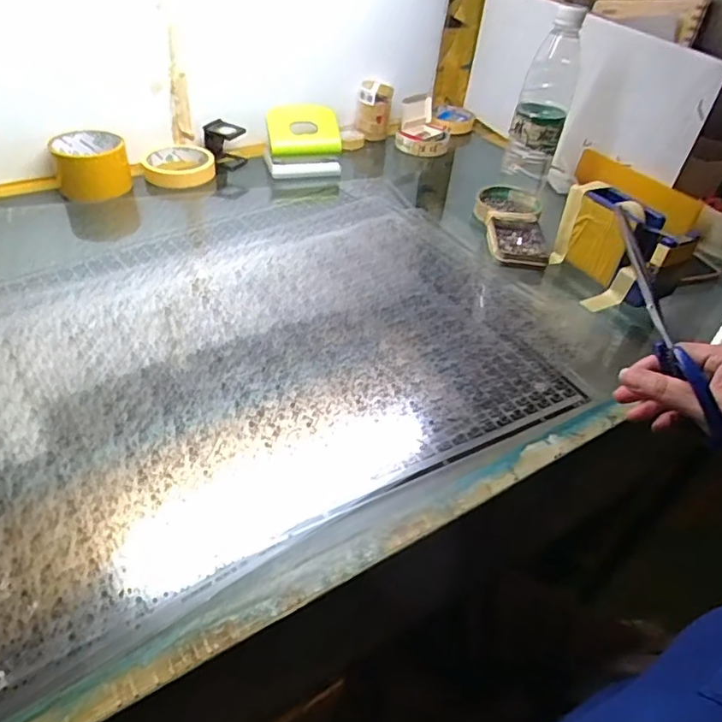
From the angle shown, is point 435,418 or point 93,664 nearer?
point 93,664

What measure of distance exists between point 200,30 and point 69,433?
4.259ft

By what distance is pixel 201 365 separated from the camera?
0.47 m

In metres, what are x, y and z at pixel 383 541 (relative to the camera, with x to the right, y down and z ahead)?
(0.015, 0.119, 0.369)

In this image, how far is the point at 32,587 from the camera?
12.53 inches

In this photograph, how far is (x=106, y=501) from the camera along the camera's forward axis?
0.36 metres

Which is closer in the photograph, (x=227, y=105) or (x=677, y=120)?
(x=677, y=120)

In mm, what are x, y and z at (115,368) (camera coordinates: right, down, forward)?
(-202, 6, 456)

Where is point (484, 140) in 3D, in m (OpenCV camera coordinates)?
(0.211, -0.377, 0.958)

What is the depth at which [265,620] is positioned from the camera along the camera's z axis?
1.067ft

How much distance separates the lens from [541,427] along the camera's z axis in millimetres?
457

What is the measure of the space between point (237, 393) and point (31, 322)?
0.21 meters

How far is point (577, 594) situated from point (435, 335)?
0.90 m

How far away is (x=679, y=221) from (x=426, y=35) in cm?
64.4

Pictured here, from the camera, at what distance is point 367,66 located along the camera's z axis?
1243 millimetres

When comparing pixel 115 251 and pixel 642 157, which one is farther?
pixel 642 157

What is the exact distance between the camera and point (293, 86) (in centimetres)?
139.0

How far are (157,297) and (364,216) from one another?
0.28 meters

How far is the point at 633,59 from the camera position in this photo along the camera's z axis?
690 mm

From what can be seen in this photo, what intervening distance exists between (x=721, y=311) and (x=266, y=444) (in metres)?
0.69

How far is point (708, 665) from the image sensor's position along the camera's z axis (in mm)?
266

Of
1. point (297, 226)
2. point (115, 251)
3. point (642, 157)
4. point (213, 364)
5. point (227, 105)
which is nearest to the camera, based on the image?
point (213, 364)

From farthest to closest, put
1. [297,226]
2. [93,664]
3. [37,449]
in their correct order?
[297,226]
[37,449]
[93,664]
